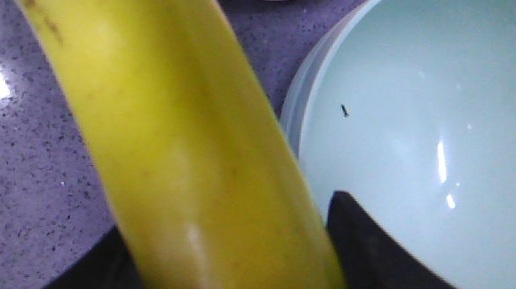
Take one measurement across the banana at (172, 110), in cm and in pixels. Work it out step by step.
Real size: about 3.6 cm
Opposite edges: (88, 147), (254, 74)
Size in the image = sqrt((254 - 88)^2 + (147 - 74)^2) = 181 px
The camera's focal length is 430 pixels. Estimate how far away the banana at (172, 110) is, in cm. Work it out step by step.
Distance = focal length * real size / size in the image = 430 * 3.6 / 181 = 8.6 cm
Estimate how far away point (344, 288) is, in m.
0.09
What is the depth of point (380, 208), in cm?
31.1
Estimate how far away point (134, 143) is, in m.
0.08
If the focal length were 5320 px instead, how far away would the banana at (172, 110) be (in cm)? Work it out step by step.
Distance = focal length * real size / size in the image = 5320 * 3.6 / 181 = 105.8 cm
